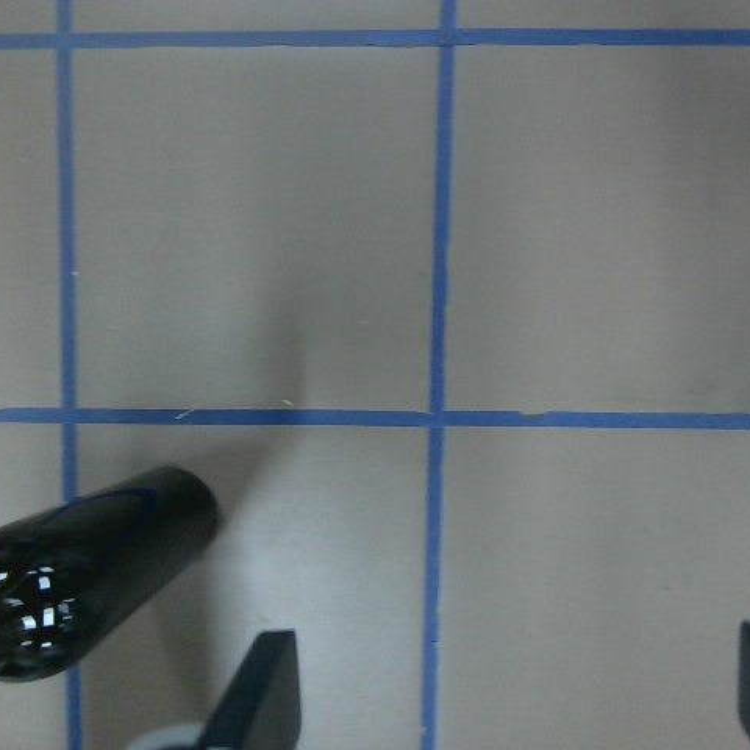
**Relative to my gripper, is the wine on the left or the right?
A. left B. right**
A. left

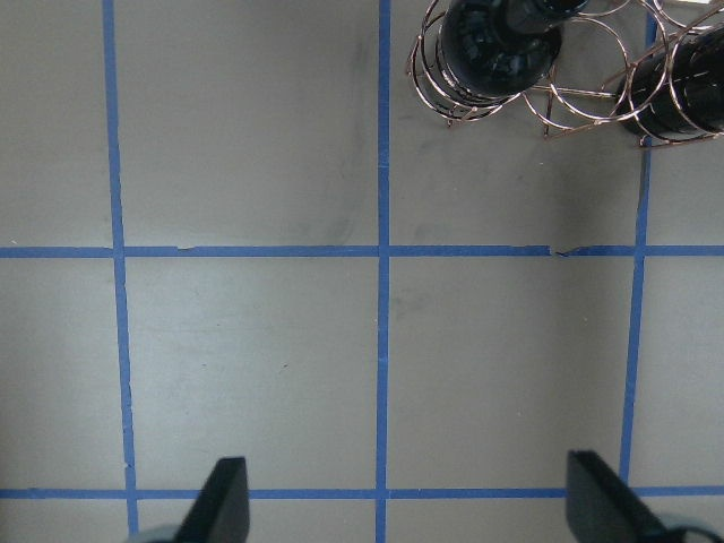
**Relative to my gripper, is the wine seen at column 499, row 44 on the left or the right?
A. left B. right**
B. right

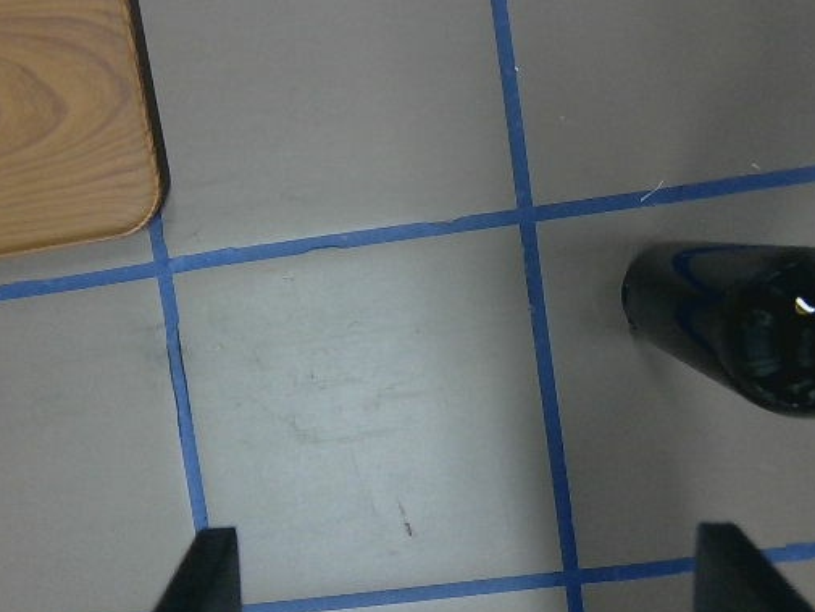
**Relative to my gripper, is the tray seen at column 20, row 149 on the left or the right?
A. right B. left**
B. left

